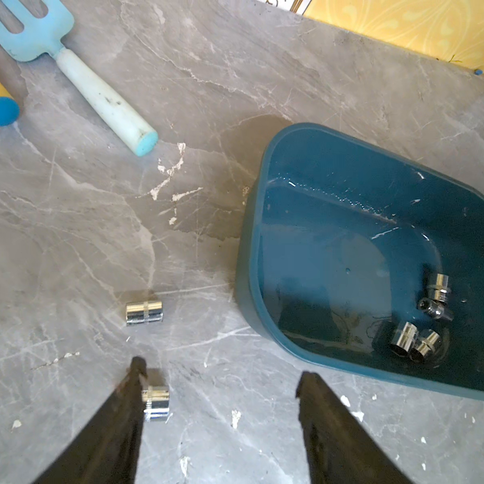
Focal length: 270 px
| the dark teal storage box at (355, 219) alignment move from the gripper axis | right by 14.0 cm, down by 2.3 cm |
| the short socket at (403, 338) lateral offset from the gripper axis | right by 16.1 cm |
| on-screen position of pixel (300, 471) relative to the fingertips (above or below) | below |
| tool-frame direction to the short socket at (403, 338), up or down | down |
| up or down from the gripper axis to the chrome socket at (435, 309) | down |
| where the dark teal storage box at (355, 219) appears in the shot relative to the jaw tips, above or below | above |
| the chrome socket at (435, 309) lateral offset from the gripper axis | right by 20.6 cm |
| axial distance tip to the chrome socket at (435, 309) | 13.5 cm |
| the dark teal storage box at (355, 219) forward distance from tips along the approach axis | 19.0 cm |
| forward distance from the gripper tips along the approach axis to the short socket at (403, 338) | 10.9 cm |
